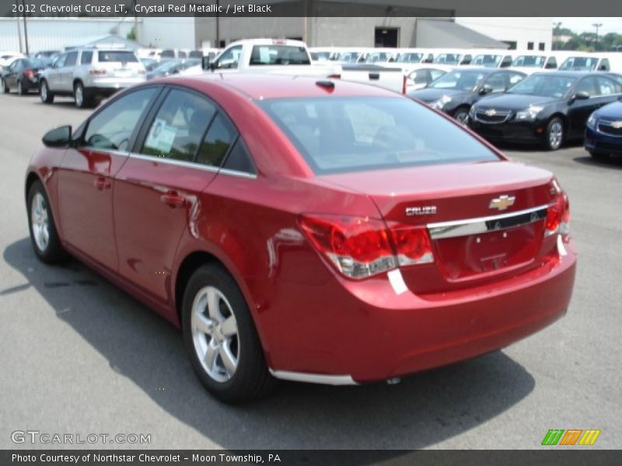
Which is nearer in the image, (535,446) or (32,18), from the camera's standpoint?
(535,446)

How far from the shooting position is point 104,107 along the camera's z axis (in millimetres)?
5355

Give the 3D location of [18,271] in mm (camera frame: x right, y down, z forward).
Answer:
(-2478, 326, 6121)

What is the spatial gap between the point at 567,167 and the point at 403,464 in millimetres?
10186

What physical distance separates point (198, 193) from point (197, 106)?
67 centimetres

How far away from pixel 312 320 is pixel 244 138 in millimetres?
1102

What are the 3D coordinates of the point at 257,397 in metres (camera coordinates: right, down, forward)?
(-0.27, 0.83, 3.67)

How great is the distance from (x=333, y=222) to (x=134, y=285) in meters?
1.96

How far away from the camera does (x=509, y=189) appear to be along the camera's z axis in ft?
11.4

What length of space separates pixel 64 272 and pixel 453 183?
12.7 feet

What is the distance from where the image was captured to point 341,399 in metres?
3.88

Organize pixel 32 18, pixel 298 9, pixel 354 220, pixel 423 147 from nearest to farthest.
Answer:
1. pixel 354 220
2. pixel 423 147
3. pixel 298 9
4. pixel 32 18

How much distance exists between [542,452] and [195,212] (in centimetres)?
209

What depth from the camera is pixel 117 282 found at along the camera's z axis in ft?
16.0

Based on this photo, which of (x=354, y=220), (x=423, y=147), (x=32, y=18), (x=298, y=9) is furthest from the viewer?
(x=32, y=18)

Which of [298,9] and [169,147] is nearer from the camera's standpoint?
[169,147]

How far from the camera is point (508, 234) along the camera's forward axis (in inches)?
138

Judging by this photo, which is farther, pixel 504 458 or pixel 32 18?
pixel 32 18

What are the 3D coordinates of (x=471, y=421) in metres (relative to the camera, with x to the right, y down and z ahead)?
(0.81, 0.95, 3.63)

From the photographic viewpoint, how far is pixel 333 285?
311 cm

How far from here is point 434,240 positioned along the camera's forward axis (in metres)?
3.24

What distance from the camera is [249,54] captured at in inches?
695

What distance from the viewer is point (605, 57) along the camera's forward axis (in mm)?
24562
